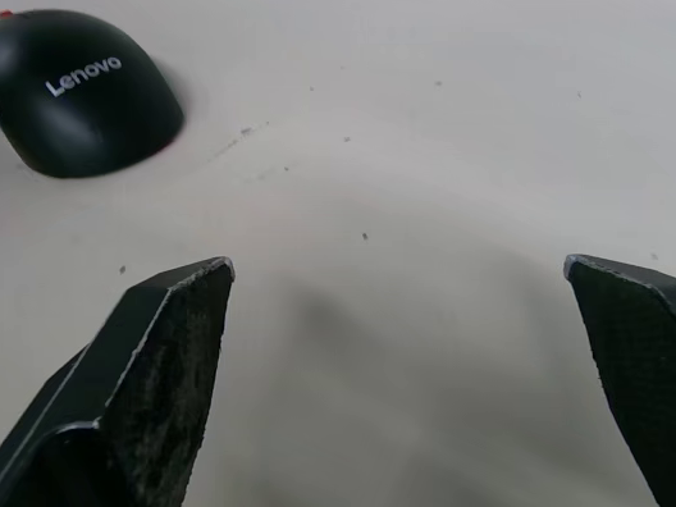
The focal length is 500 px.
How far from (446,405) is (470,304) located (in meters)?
0.029

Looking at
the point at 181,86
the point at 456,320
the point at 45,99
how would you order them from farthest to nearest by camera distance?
the point at 181,86 → the point at 45,99 → the point at 456,320

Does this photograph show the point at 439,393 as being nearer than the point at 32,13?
Yes

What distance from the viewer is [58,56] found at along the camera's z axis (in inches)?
6.90

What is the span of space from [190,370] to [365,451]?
49 mm

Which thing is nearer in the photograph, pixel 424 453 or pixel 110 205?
pixel 424 453

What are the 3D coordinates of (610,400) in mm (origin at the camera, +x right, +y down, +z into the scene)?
(46, 25, 85)

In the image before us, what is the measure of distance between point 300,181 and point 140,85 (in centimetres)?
7.2

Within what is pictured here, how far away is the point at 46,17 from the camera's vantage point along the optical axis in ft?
0.608

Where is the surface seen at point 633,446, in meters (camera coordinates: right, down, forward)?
(0.046, 0.030, 0.077)

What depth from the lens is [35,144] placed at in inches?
6.87

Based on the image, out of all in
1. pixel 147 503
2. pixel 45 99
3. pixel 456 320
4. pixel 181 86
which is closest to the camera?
pixel 147 503

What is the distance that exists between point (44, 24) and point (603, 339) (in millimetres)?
204

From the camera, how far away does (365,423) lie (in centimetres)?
11.3

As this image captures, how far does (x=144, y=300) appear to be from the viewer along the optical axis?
0.231 feet

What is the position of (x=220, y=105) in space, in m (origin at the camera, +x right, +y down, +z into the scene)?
(-0.049, -0.062, 0.209)

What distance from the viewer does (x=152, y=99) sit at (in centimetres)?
19.0

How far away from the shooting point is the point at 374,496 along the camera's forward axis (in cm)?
10.3

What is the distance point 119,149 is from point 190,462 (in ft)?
0.445

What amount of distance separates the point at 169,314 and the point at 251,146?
129mm

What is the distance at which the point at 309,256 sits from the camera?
149 mm

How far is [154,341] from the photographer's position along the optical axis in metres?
0.066

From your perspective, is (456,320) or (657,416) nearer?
(657,416)
